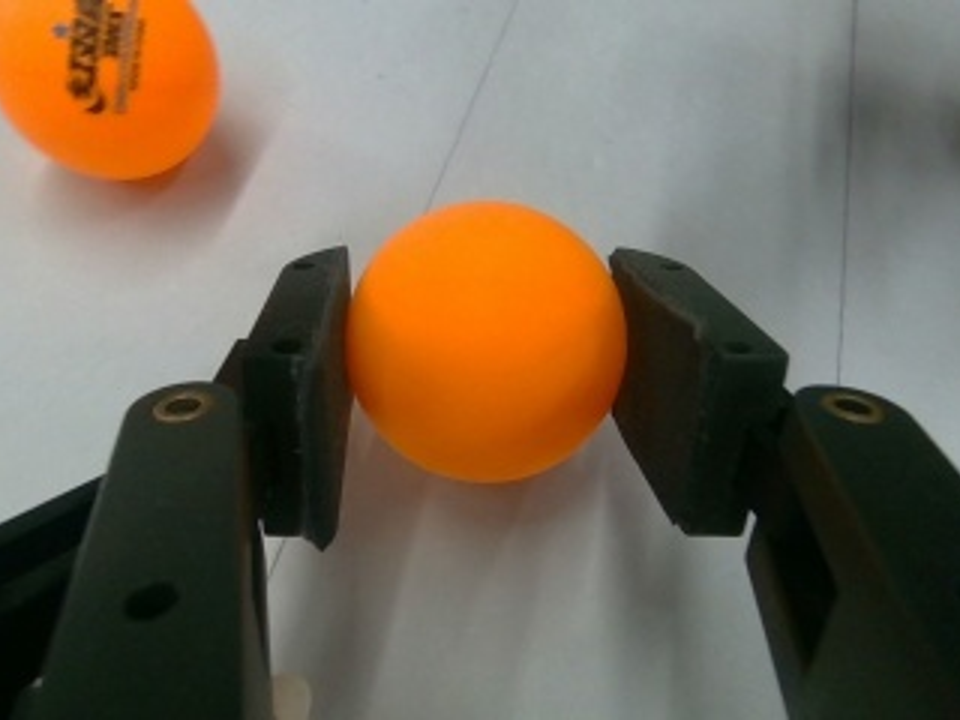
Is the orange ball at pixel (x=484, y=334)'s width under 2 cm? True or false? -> False
